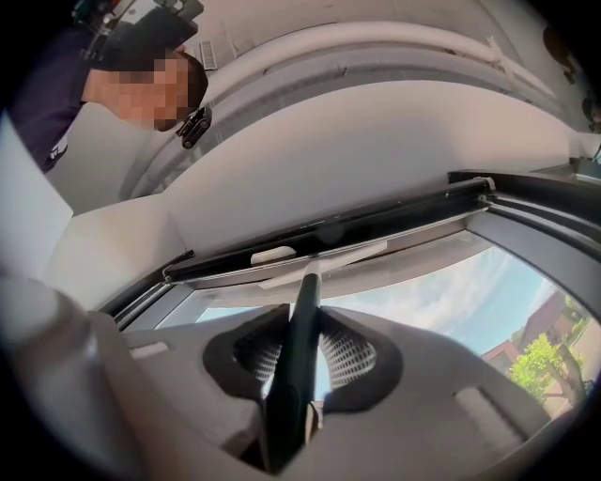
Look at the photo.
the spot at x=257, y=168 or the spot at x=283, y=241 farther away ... the spot at x=257, y=168
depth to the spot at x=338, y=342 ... 82 mm
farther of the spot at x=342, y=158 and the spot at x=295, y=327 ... the spot at x=342, y=158
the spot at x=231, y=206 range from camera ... 360 mm
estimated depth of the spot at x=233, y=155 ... 308 mm
